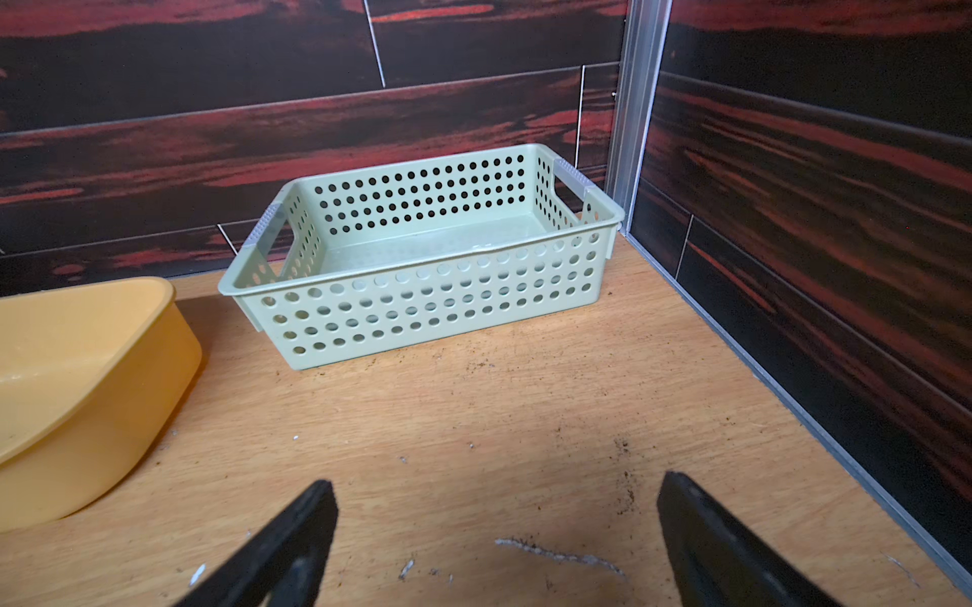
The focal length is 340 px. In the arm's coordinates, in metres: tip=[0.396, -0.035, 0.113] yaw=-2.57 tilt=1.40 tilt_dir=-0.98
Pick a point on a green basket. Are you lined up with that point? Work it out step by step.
Green basket: at (421, 314)
Going straight down, the gripper lands: below the image
Gap right in the image ≈ -0.065 m
Gap up in the image ≈ 0.169 m
Image right, in the arm's axes = (cos(yaw), sin(yaw)) = (cos(-2.57), sin(-2.57)) = (-0.841, -0.541)
Image up, in the arm's axes = (-sin(yaw), cos(yaw)) = (0.541, -0.841)
Move = gap right · image right + gap up · image up = -0.065 · (-0.841, -0.541) + 0.169 · (0.541, -0.841) = (0.146, -0.107) m
Goal = tip + move = (0.396, -0.035) + (0.146, -0.107) = (0.542, -0.142) m
Distance to move = √(0.146² + (-0.107)²) = 0.181 m
Lined up (within 0.02 m)? 0.181 ≥ 0.02, so no
